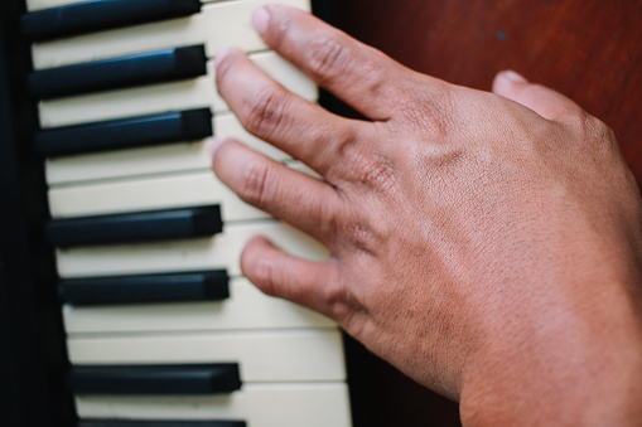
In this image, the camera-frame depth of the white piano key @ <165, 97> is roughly 31.3 centimeters.
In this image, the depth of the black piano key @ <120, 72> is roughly 31.2 centimeters.
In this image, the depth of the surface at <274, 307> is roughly 31.5 centimeters.
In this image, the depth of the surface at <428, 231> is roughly 28.0 centimeters.
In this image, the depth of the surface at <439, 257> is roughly 27.7 centimeters.
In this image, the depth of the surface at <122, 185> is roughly 32.3 centimeters.
